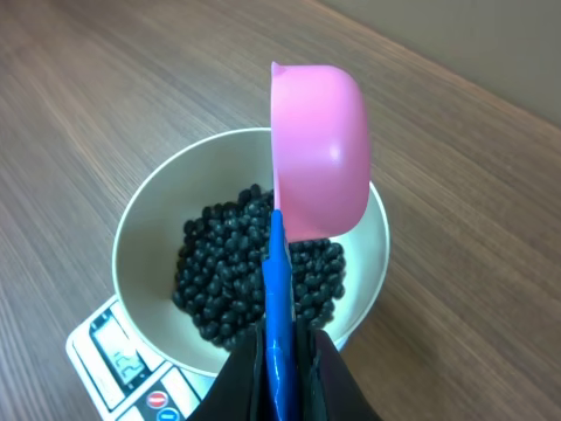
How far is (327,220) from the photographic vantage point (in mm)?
136

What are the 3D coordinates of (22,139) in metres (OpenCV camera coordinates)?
(-0.299, -0.082, 0.443)

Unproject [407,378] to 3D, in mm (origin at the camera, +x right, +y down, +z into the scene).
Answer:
(92, 121, 271)

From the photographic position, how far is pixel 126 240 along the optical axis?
0.799ft

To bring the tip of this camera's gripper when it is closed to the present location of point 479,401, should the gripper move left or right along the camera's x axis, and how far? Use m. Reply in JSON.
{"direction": "right", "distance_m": 0.137}

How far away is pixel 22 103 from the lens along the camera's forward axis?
0.476 meters

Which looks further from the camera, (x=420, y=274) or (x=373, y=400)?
(x=420, y=274)

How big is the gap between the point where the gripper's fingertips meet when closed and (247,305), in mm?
165

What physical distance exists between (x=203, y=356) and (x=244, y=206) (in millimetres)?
116

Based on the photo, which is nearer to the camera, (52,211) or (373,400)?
(373,400)

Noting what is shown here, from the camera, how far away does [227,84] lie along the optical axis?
0.454m

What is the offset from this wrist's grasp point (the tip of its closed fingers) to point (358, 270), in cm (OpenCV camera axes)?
(5.2, 0.7, 16.6)

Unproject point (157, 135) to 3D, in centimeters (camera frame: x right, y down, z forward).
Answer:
(-13.7, -8.4, 42.3)

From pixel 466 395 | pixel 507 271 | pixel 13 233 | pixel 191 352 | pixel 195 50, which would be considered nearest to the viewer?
pixel 191 352

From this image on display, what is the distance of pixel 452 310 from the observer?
0.292 meters

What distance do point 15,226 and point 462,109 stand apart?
1.549 ft

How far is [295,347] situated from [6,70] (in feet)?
2.010

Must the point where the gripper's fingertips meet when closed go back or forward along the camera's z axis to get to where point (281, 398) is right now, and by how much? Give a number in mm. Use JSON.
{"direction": "back", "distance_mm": 23}

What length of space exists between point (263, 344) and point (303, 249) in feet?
0.635

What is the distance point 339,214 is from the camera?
0.441ft

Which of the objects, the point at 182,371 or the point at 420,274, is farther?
the point at 420,274

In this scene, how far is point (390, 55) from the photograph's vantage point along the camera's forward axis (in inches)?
17.76

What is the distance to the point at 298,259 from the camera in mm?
270

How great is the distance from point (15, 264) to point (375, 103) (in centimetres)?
39.4

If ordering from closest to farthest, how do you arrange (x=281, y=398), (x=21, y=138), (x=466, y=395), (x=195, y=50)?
(x=281, y=398) → (x=466, y=395) → (x=21, y=138) → (x=195, y=50)

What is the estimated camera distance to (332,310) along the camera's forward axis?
0.257 m

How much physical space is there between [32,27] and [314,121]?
628 millimetres
